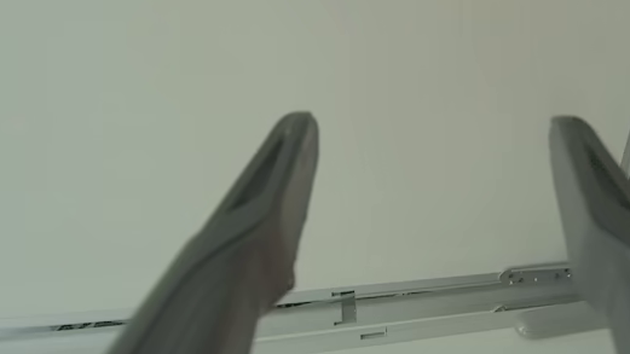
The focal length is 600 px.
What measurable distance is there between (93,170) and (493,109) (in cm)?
51.1

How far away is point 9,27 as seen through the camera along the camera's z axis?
0.67m

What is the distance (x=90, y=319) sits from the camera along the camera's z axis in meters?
0.98

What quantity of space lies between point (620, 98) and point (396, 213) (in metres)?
0.35

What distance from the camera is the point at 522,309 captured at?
0.85 meters

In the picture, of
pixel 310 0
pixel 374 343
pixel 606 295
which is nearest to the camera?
pixel 606 295

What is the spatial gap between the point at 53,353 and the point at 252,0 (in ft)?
1.83

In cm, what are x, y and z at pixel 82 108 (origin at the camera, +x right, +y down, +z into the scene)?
(-26.7, -8.3, 73.4)

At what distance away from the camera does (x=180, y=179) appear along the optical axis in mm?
810

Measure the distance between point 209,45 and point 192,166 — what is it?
0.18 metres

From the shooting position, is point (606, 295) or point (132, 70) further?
point (132, 70)

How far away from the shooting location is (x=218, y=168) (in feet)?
2.62

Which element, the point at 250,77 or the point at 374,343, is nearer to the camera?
the point at 250,77

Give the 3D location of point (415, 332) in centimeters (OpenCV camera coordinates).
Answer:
(14.0, 21.2, 84.3)

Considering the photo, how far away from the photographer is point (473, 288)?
3.148 ft

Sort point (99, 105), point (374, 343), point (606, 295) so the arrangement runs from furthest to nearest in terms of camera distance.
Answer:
point (374, 343), point (99, 105), point (606, 295)

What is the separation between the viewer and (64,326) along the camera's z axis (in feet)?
3.26

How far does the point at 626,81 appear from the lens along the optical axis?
715mm

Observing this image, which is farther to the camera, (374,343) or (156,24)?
(374,343)

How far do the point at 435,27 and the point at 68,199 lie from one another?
1.695ft

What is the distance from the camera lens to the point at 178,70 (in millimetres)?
707

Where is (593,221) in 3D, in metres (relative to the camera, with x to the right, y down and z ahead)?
(0.040, 0.007, 0.082)

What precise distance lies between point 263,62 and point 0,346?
1.789ft
